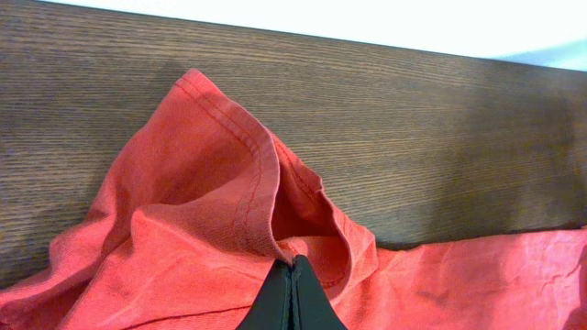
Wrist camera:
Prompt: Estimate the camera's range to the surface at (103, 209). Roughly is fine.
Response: 16 centimeters.

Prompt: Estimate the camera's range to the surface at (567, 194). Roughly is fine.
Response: 37 centimeters.

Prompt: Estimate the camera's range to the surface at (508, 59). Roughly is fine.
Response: 36 centimeters.

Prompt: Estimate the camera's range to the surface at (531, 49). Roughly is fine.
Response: 34 centimeters.

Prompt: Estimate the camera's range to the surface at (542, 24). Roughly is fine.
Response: 28 centimeters.

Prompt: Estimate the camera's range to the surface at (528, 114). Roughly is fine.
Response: 36 centimeters.

